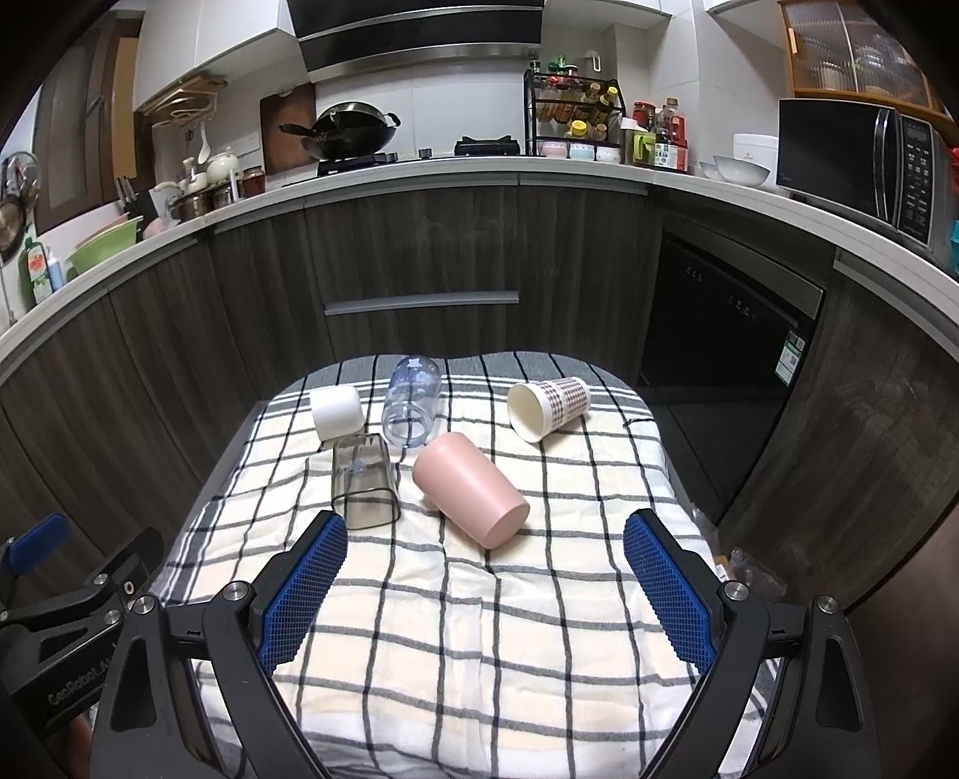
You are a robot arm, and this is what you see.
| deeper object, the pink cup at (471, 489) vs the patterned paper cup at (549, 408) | patterned paper cup |
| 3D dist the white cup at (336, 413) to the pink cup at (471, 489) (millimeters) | 220 |
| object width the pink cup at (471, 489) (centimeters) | 6.8 |
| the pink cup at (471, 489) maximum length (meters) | 0.120 |
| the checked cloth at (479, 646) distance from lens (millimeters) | 260 |
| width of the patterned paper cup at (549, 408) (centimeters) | 6.3 |
